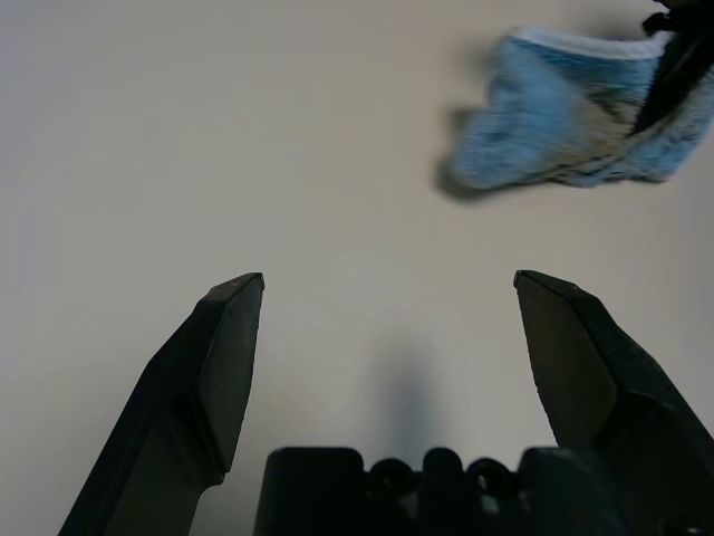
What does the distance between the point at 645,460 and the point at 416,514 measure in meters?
0.05

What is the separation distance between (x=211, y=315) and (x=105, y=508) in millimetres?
42

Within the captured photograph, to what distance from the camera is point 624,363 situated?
0.09 m

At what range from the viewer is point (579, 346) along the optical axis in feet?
0.31

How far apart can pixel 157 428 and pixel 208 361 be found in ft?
0.05

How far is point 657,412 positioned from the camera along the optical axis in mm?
76

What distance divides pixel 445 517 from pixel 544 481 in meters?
0.01

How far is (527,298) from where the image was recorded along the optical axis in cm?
12.4

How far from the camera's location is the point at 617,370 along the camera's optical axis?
83mm

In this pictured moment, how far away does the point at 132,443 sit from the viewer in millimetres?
68

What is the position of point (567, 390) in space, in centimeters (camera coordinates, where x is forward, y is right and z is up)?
(9.8, 4.7, -2.7)

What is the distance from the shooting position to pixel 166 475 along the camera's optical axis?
7.5cm

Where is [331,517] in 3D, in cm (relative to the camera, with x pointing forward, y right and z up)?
(5.5, -0.3, -3.1)

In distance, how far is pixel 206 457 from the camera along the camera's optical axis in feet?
0.28

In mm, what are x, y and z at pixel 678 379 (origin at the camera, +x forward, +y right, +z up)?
(243, 179, -60)

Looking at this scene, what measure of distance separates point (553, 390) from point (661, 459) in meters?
0.03

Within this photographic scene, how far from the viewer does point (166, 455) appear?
75 millimetres
